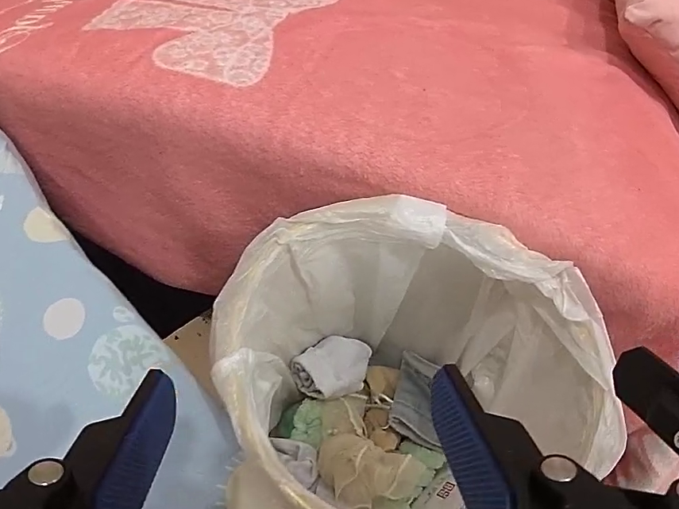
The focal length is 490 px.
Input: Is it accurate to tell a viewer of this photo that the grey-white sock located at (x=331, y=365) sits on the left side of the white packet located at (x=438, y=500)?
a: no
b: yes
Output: b: yes
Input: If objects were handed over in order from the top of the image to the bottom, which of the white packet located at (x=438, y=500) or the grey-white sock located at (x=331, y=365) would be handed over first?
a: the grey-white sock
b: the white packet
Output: a: the grey-white sock
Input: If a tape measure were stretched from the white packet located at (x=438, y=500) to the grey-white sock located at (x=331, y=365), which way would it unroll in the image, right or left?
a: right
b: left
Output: b: left
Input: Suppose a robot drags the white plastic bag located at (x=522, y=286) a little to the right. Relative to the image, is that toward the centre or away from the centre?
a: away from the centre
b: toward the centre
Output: a: away from the centre
